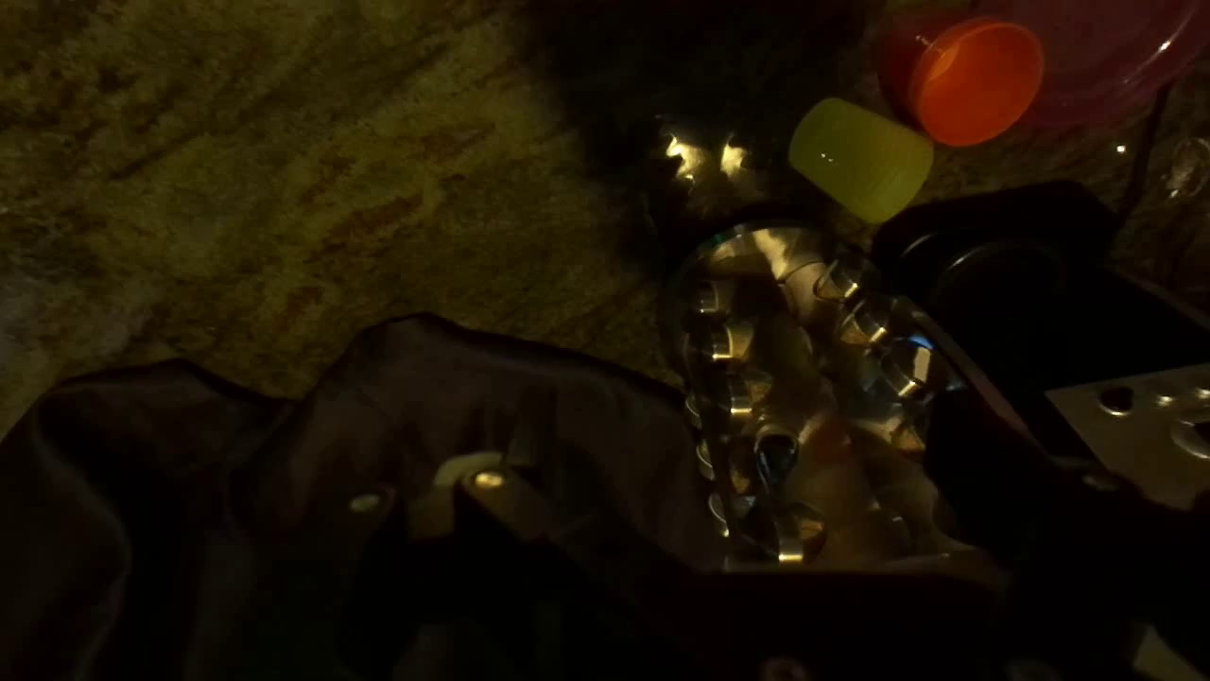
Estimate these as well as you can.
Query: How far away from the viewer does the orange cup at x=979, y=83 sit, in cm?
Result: 44.8 centimeters
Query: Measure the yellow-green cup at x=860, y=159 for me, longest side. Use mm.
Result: 102 millimeters
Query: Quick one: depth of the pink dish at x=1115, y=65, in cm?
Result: 52.6 centimeters
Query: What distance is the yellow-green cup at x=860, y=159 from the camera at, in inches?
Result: 20.3 inches
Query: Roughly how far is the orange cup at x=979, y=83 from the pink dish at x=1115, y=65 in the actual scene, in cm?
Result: 17.0 centimeters
